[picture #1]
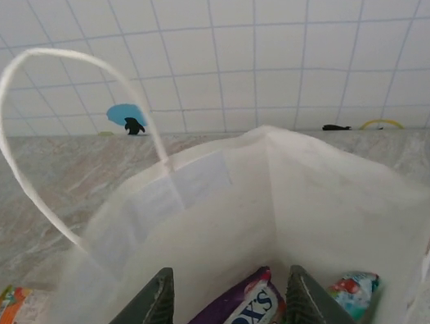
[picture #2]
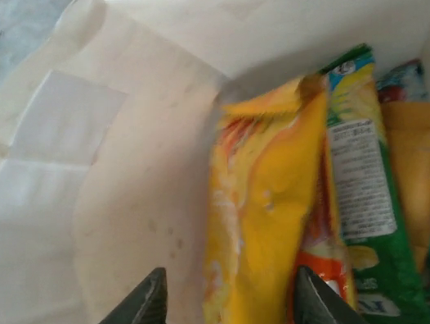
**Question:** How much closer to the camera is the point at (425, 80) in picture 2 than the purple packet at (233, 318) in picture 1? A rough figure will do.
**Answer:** 0.13 m

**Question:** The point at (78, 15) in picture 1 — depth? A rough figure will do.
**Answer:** around 0.48 m

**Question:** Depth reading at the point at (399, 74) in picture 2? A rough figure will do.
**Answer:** around 0.19 m

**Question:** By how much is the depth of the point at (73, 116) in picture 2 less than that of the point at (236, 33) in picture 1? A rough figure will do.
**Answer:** 0.33 m

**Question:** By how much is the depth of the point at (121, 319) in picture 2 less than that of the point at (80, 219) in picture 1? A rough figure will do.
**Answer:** 0.46 m

